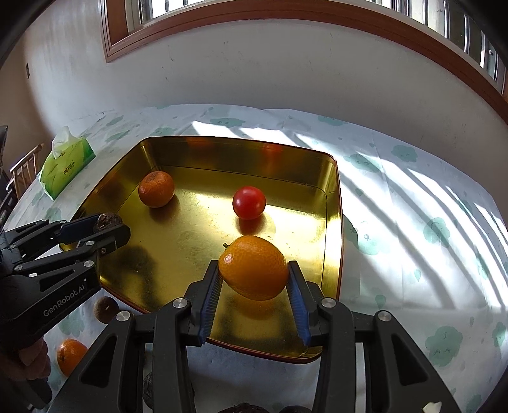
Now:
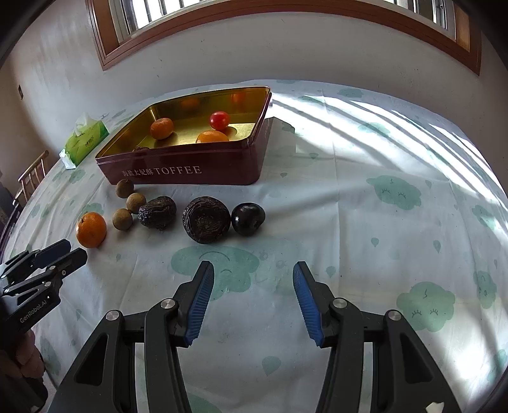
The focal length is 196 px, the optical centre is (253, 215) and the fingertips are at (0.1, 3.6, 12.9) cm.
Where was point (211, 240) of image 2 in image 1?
out of view
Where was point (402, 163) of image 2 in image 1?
[457, 293]
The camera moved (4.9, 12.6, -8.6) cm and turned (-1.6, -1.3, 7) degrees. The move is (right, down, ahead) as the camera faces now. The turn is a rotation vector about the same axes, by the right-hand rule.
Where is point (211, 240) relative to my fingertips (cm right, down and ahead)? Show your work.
Same point in image 1: out of view, so can't triangulate
Depth ≈ 15.2 cm
Right of the camera = (x − centre x) × depth / focal length = (211 − 253) × 15.2 / 196 = -3.3 cm
Down from the camera = (y − centre y) × depth / focal length = (240 − 215) × 15.2 / 196 = 1.9 cm
From the fingertips = (right, down, depth) − fingertips = (-3.3, 1.9, 15.2) − (0.1, 3.6, 12.9) = (-3.4, -1.7, 2.3) cm
Would the fingertips close on that exact spot? no
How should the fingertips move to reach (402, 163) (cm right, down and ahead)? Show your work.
Same point in image 1: (457, 293)
Lens distortion: too large to triangulate
Depth ≈ 19.5 cm
Right of the camera ≈ 19.7 cm
Down from the camera ≈ -6.9 cm
From the fingertips = (right, down, depth) − fingertips = (19.7, -6.9, 19.5) − (0.1, 3.6, 12.9) = (19.6, -10.5, 6.6) cm
Would the fingertips close on that exact spot? no
